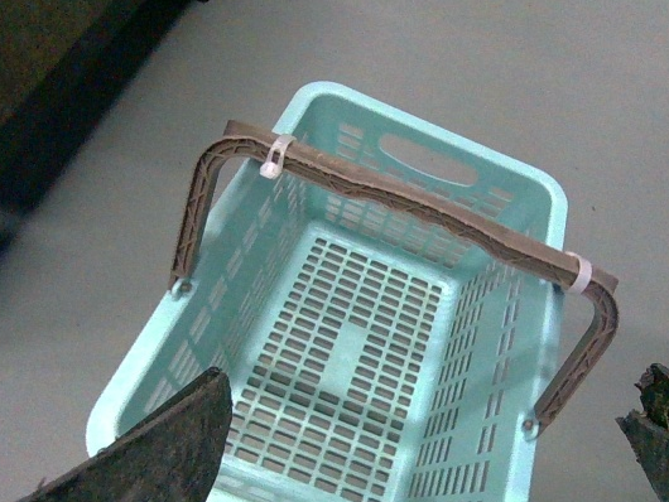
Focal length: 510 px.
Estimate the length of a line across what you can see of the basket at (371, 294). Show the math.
Actual span ≈ 27.2 cm
Opposite edges: (175, 259), (551, 419)
Span in the image = √((551 - 175)² + (419 - 259)²) = 409 px
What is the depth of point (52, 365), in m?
0.478
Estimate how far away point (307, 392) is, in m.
0.521
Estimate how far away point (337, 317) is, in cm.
56.5
